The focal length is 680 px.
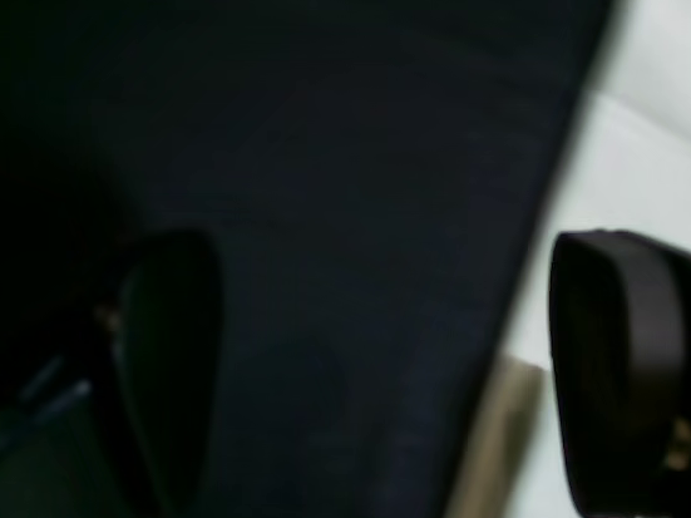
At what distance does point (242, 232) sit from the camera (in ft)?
0.688

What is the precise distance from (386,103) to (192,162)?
62 millimetres

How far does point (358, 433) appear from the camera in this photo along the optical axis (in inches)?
8.01

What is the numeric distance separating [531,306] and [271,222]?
83 mm

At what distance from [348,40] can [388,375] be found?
0.104 m

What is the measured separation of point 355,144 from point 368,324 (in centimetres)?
5.5

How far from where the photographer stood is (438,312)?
0.674 feet

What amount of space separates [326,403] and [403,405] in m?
0.023

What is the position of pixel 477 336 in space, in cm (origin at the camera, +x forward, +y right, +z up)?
(20.4, 4.0, -2.4)

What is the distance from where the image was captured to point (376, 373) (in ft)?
0.672

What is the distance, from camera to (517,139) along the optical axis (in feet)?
0.695

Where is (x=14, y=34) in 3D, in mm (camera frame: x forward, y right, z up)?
(220, -99, 67)

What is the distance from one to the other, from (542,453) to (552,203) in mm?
77

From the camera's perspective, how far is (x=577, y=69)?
0.215 metres

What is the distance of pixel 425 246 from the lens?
8.19 inches

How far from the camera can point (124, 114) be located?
0.708 feet

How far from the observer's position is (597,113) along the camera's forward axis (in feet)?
0.698

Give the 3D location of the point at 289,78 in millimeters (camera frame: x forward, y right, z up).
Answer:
(216, -17, 55)
